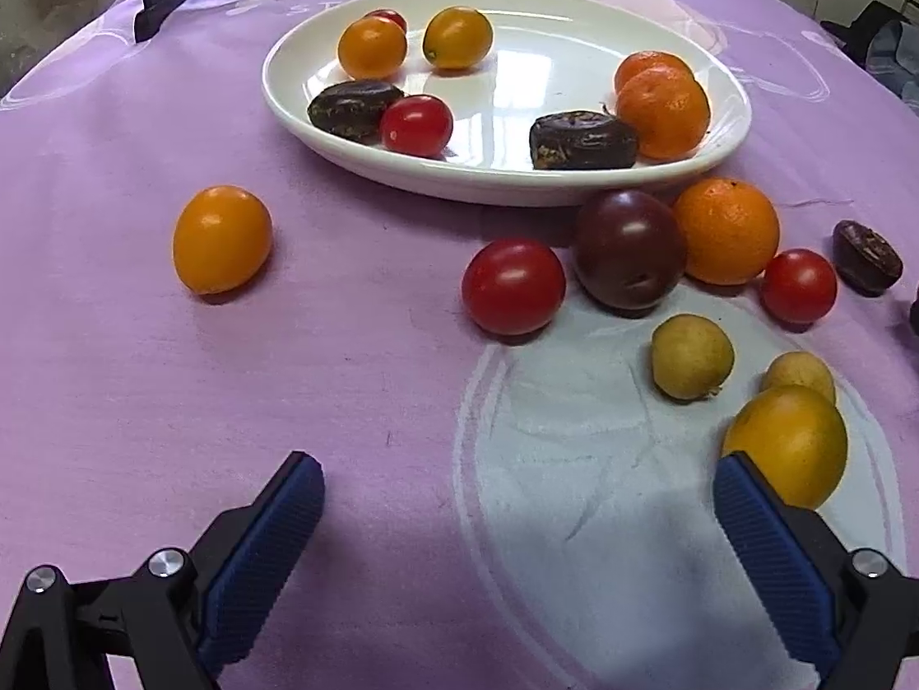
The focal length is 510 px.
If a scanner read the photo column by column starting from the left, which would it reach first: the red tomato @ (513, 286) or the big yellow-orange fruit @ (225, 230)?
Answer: the big yellow-orange fruit
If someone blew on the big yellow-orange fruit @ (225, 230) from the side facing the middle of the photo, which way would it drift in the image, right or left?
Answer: left
